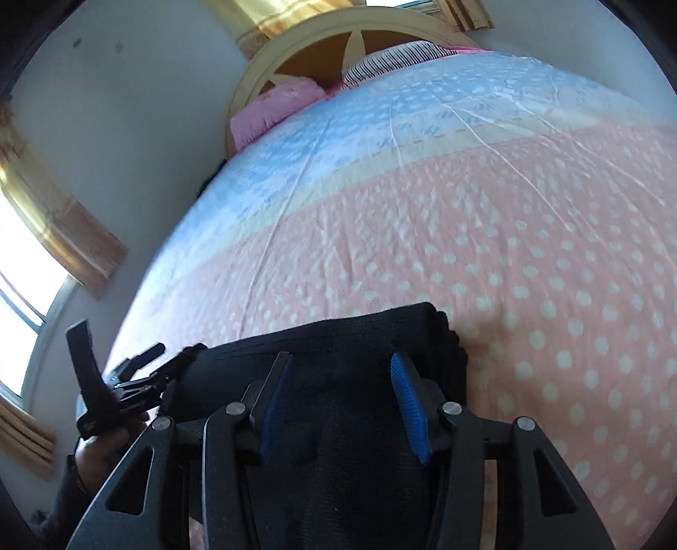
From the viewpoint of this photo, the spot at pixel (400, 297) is 17.3 cm away.
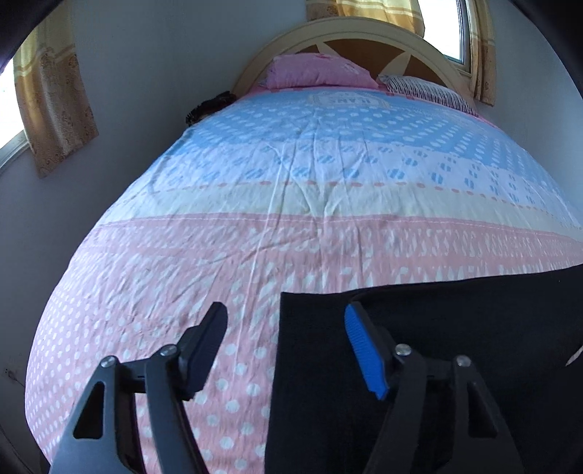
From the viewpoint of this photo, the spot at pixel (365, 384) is 11.6 cm away.
